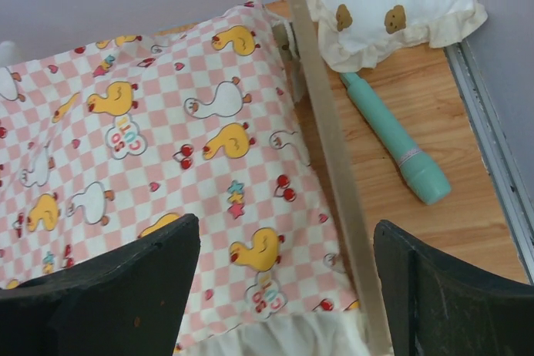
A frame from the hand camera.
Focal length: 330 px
[INFO] the teal tube @ (425, 179) L/R of the gripper: right
[INFO] the small cream brown-spotted pillow @ (366, 28) lateral offset from the gripper axis (mm; count right as positive): 102
[INFO] forward gap from the fingertips along the gripper's pointing direction to the small cream brown-spotted pillow @ (366, 28) (mm): 393
[INFO] depth at the teal tube @ (425, 179) (mm): 411
